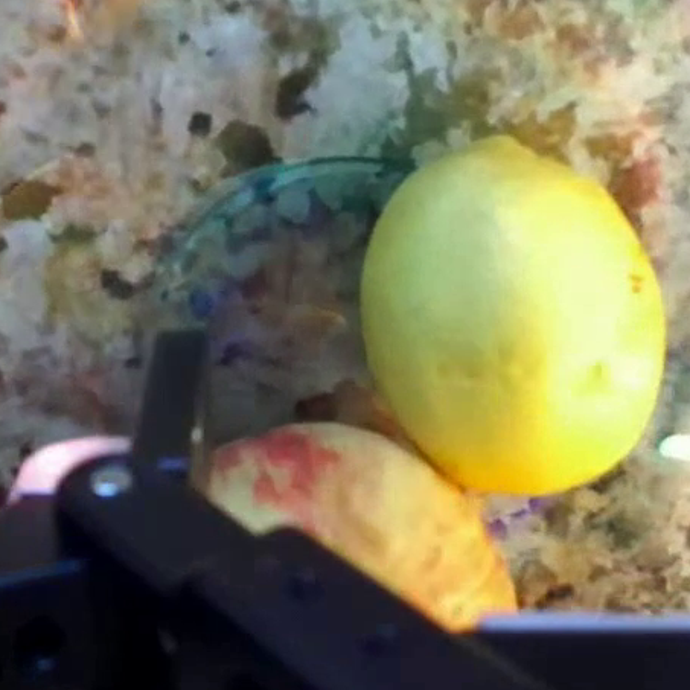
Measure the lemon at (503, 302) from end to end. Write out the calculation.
Real size: about 6.7 cm
Edges: (439, 158), (584, 483)
Size in pixels = sqrt((584 - 439)^2 + (483 - 158)^2) = 356 px
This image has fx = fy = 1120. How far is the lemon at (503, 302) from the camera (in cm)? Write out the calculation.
Depth = focal length * real size / size in pixels = 1120 * 6.7 / 356 = 21.1 cm
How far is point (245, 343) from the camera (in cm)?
25.2
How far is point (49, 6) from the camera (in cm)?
22.7
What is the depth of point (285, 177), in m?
0.242
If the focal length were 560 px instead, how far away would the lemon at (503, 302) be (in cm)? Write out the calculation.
Depth = focal length * real size / size in pixels = 560 * 6.7 / 356 = 10.5 cm
